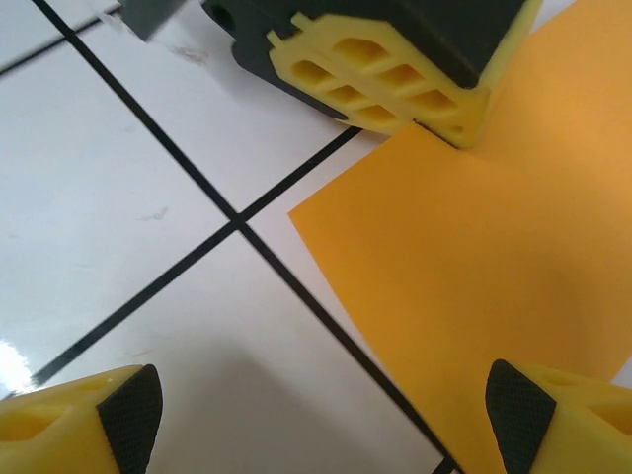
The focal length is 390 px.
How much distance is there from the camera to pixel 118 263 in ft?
0.408

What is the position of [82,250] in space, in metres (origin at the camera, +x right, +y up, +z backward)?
(-0.075, -0.003, -0.124)

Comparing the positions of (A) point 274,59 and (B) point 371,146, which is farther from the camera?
(B) point 371,146

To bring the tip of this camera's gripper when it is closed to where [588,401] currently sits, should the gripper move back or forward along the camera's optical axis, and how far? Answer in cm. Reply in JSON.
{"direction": "back", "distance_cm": 2.3}

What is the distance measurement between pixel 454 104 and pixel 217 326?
9.2cm

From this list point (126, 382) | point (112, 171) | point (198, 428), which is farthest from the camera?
point (112, 171)

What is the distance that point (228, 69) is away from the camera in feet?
0.490

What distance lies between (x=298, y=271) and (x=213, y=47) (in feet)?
0.311

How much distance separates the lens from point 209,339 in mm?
120

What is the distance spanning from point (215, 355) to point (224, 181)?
0.192ft

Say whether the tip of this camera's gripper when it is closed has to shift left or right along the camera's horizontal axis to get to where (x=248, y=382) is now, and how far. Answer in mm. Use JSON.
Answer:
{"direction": "left", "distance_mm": 22}

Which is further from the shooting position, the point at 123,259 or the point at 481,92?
the point at 123,259

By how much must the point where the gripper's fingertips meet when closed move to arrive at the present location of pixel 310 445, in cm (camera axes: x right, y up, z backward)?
(-0.4, -2.6, -2.1)

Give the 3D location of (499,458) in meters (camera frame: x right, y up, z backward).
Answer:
(0.053, -0.063, -0.112)

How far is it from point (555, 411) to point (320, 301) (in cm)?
7.2

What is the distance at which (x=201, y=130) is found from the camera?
14.1 cm

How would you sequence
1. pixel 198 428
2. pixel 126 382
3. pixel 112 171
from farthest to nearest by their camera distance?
pixel 112 171 > pixel 198 428 > pixel 126 382

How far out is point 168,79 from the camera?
0.478ft

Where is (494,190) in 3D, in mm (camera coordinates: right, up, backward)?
(53, 15, -115)

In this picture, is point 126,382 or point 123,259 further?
point 123,259

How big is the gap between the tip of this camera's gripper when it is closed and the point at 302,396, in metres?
0.028

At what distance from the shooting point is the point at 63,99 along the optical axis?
14.0 cm

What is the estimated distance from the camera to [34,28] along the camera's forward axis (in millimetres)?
147

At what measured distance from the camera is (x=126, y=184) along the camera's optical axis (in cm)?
13.2

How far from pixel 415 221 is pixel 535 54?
0.246ft

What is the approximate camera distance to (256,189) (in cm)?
13.6

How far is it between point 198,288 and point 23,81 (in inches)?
4.01
